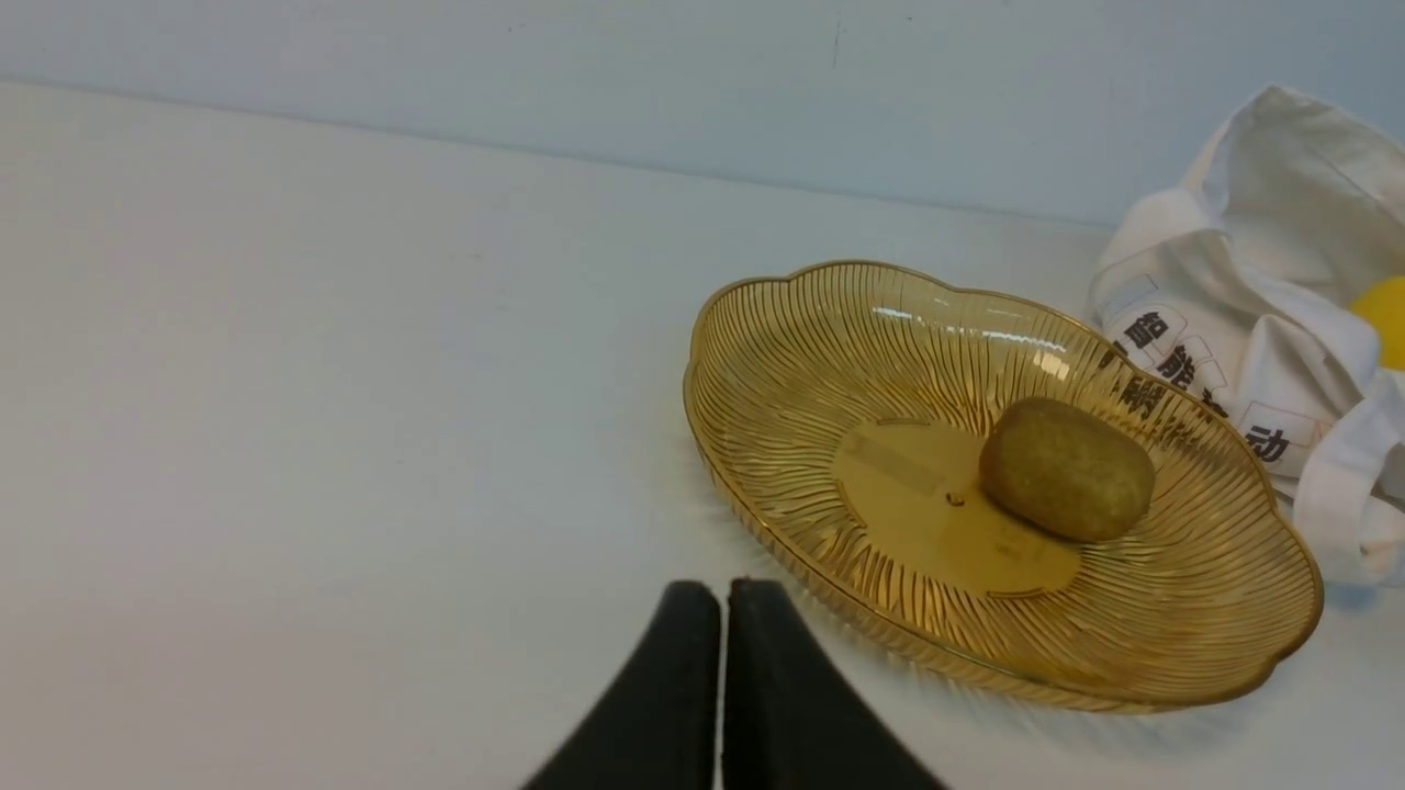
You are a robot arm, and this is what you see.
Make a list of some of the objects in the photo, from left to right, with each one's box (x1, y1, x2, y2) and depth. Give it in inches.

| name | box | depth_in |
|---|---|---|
| gold glass plate | [684, 261, 1324, 712] | 17.3 |
| brown potato | [979, 397, 1155, 542] | 15.5 |
| white cloth bag | [1088, 87, 1405, 585] | 18.4 |

